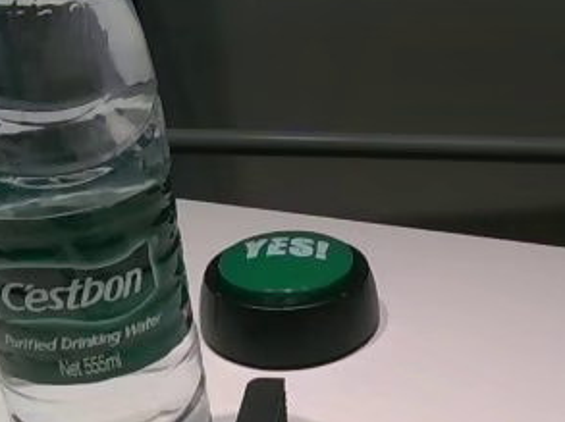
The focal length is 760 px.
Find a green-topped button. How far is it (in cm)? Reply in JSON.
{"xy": [290, 299], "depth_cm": 33.7}
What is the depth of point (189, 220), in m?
0.499
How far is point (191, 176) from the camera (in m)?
0.891
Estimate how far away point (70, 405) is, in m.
0.227
